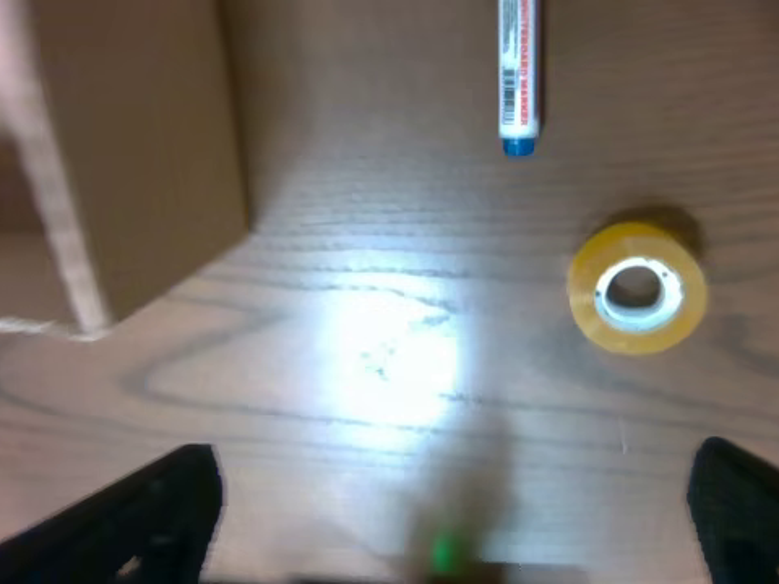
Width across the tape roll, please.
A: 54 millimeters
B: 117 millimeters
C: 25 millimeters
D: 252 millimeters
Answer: A
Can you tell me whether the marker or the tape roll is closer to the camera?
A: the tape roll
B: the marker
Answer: B
